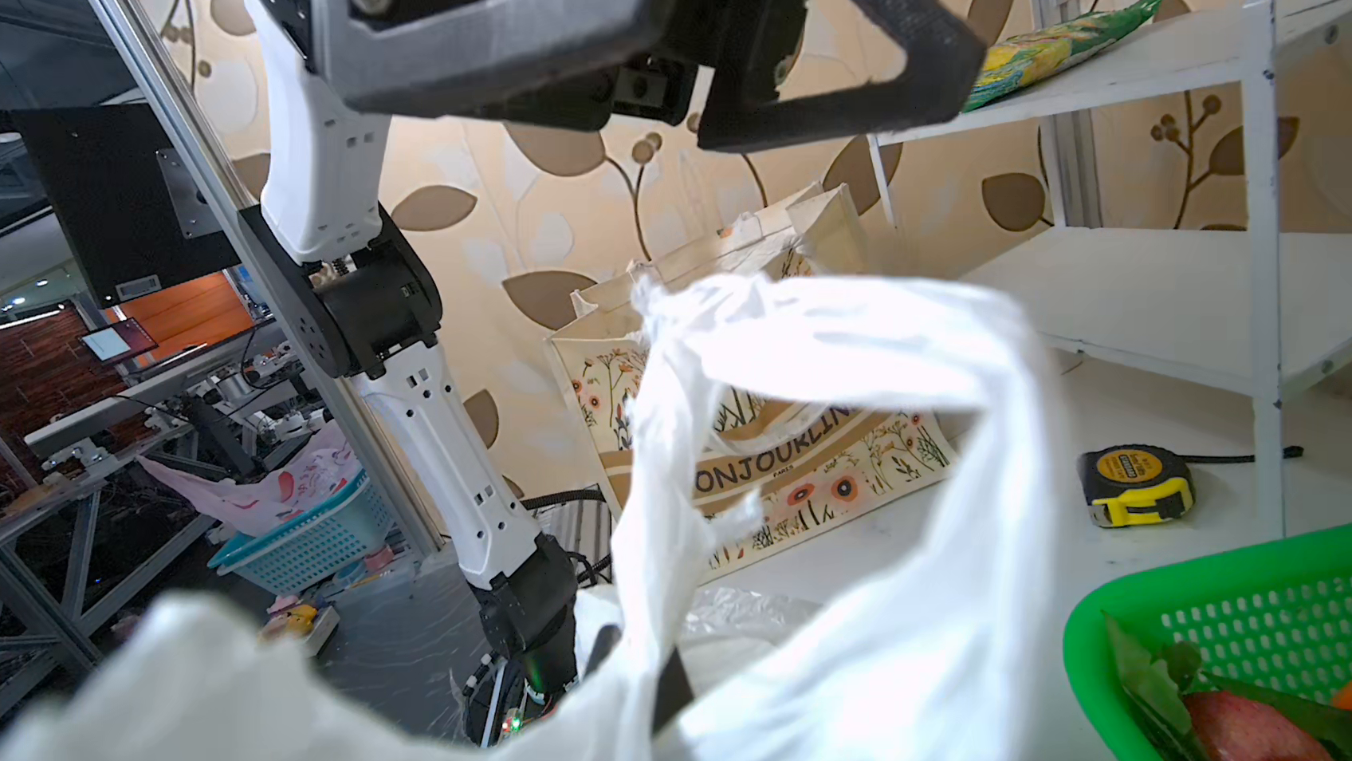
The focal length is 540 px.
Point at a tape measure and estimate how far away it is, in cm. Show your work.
Location: (1137, 481)
Edges: (1165, 449), (1171, 519)
Size in pixels = sqrt((1171 - 1165)^2 + (519 - 449)^2) = 70 px
True size ≈ 5.6 cm
Depth = focal length * true size / size in pixels = 540 * 5.6 / 70 = 43.2 cm
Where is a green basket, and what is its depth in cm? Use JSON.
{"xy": [1248, 607], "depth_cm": 29.1}
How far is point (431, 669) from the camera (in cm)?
60.6
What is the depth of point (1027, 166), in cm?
70.7
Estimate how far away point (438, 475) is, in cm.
42.2
